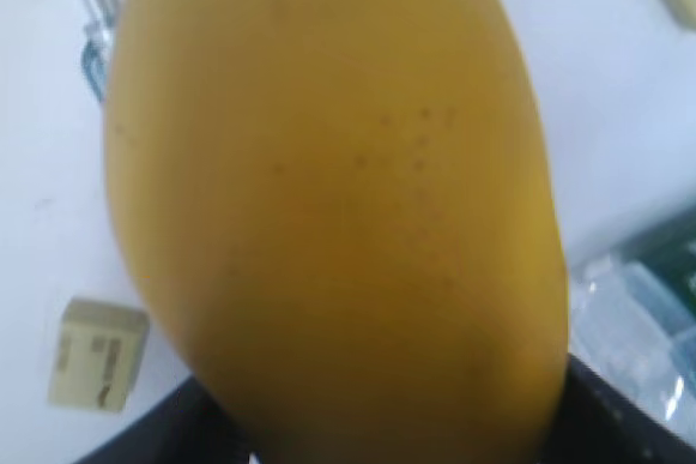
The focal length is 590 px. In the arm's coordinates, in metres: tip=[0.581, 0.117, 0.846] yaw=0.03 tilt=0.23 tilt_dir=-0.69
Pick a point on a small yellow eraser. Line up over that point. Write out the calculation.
Small yellow eraser: pixel (101, 343)
Where the gripper would land: (391, 390)
Error right in the image ≈ -0.072 m
Error up in the image ≈ -0.021 m (as if seen from straight overhead; perspective puts the point's pixel above the landing spot)
Image right, in the arm's axes = (cos(yaw), sin(yaw)) = (cos(0.03), sin(0.03)) = (1.000, 0.030)
Image up, in the arm's axes = (-sin(yaw), cos(yaw)) = (-0.030, 1.000)
Move = error right × image right + error up × image up = -0.072 × (1.000, 0.030) + (-0.021) × (-0.030, 1.000) = (-0.071, -0.023) m
Target = tip + move = (0.581, 0.117) + (-0.071, -0.023) = (0.510, 0.094) m
Distance to move = √((-0.071)² + (-0.023)²) = 0.075 m
Lined up before the move (within 0.02 m)? 0.075 ≥ 0.02, so no
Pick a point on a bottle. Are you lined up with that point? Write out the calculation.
Bottle: pixel (669, 323)
Where the gripper would land: (391, 390)
Error right in the image ≈ 0.079 m
Error up in the image ≈ -0.010 m (as if seen from straight overhead; perspective puts the point's pixel above the landing spot)
Image right, in the arm's axes = (cos(yaw), sin(yaw)) = (cos(0.03), sin(0.03)) = (1.000, 0.030)
Image up, in the arm's axes = (-sin(yaw), cos(yaw)) = (-0.030, 1.000)
Move = error right × image right + error up × image up = 0.079 × (1.000, 0.030) + (-0.010) × (-0.030, 1.000) = (0.079, -0.008) m
Target = tip + move = (0.581, 0.117) + (0.079, -0.008) = (0.660, 0.109) m
Distance to move = √(0.079² + (-0.008)²) = 0.079 m
Lined up (within 0.02 m)? 0.079 ≥ 0.02, so no
